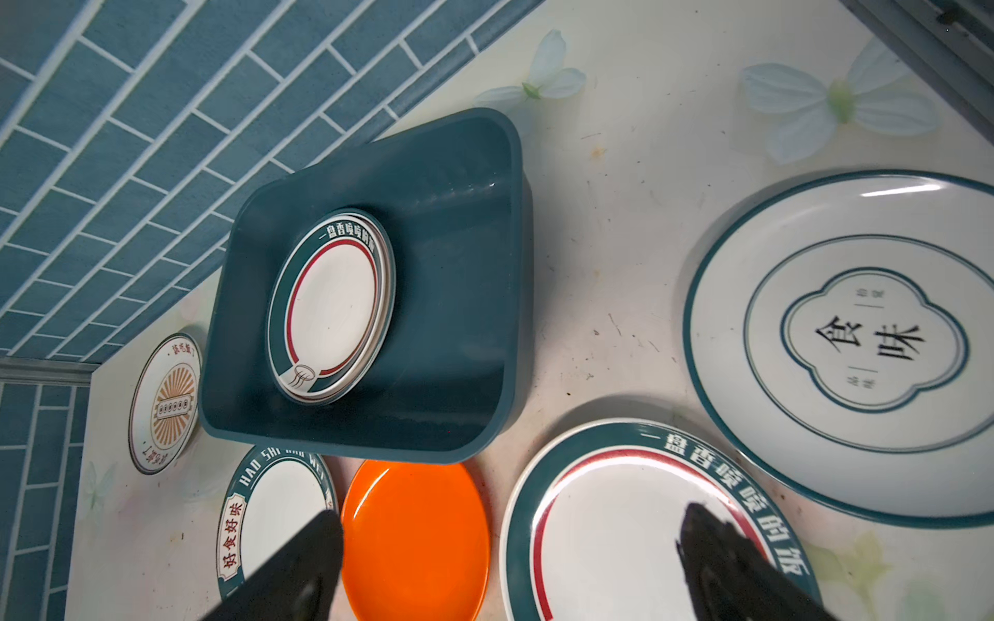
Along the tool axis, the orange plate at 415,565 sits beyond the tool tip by 0.115 meters.
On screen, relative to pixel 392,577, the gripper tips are higher.
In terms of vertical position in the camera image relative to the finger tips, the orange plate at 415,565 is further down.
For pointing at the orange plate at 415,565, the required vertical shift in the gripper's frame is down.
